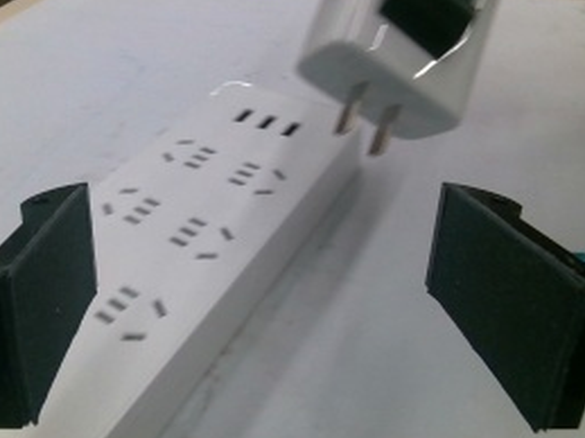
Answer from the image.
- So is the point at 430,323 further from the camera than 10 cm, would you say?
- yes
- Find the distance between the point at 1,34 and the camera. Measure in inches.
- It's about 16 in away.
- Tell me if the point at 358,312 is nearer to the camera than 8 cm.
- no
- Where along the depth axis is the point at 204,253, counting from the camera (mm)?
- About 187 mm.
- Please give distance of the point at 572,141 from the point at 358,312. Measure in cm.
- Roughly 17 cm in a straight line.
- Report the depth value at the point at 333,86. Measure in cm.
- Looks like 14 cm.
